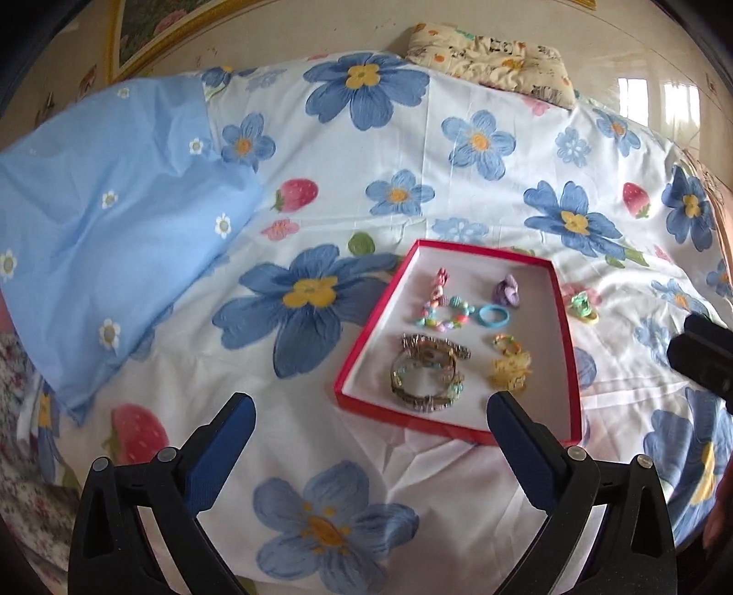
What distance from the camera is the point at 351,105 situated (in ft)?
1.621

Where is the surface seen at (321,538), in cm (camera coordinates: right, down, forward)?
(-3.9, 17.9, 16.9)

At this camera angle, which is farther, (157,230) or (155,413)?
(157,230)

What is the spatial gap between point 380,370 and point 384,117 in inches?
21.01

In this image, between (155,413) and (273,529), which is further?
(155,413)

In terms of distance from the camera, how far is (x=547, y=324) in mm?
293

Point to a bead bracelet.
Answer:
(442, 314)

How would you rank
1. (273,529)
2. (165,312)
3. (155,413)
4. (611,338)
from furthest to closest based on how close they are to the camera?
1. (165,312)
2. (611,338)
3. (155,413)
4. (273,529)

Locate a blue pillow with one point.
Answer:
(106,256)

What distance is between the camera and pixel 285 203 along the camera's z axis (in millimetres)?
616

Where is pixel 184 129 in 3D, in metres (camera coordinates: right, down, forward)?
(-0.484, -0.477, 0.493)

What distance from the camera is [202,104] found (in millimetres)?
512

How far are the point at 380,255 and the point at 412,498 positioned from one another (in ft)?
1.204

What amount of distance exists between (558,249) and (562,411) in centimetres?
36.6

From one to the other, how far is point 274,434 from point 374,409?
9.9 centimetres

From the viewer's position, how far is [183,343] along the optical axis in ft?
1.056

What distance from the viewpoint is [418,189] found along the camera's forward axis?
0.566 m

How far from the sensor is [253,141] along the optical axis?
56.4 cm

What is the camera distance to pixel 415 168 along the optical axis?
560 millimetres

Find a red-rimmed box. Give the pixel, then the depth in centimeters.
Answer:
(362,357), 27.8 centimeters
